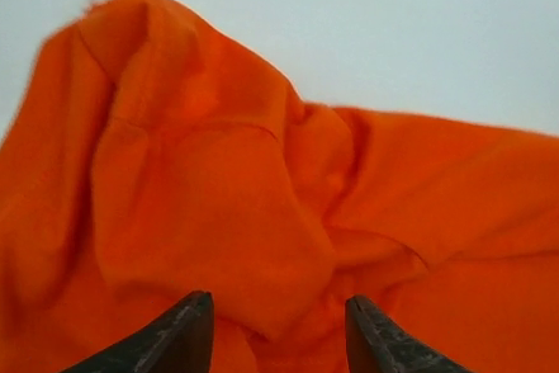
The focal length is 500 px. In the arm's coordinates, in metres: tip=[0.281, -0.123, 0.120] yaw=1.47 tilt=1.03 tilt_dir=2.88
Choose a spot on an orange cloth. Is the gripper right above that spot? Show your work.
Orange cloth: pixel (161, 169)
Spot straight below the gripper: (245, 305)
Error right in the picture ≈ -0.036 m
Error up in the picture ≈ 0.059 m
Picture right, in the arm's axes = (cos(yaw), sin(yaw)) = (cos(1.47), sin(1.47)) = (0.101, 0.995)
Picture up, in the arm's axes = (-sin(yaw), cos(yaw)) = (-0.995, 0.101)
Move = error right × picture right + error up × picture up = -0.036 × (0.101, 0.995) + 0.059 × (-0.995, 0.101) = (-0.062, -0.030) m
Goal = tip + move = (0.281, -0.123) + (-0.062, -0.030) = (0.219, -0.153) m
Distance to move = √((-0.062)² + (-0.030)²) = 0.069 m
Lined up (within 0.02 m)? 0.069 ≥ 0.02, so no
